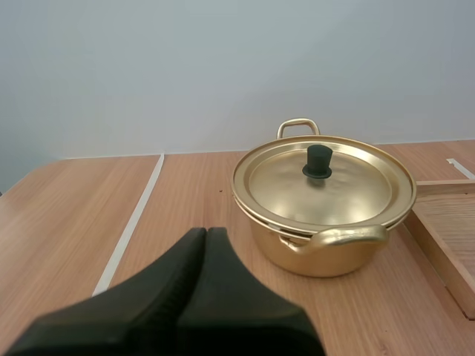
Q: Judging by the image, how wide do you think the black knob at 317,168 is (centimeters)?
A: 2.0cm
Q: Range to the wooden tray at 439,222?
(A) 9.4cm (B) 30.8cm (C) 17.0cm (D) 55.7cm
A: (B)
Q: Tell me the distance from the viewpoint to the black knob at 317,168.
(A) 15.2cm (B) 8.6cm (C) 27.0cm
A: (C)
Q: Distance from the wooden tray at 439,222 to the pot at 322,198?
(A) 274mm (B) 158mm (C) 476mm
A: (B)
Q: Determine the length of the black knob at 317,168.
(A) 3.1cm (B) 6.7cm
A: (A)
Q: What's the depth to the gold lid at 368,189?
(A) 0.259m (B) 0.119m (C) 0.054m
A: (A)
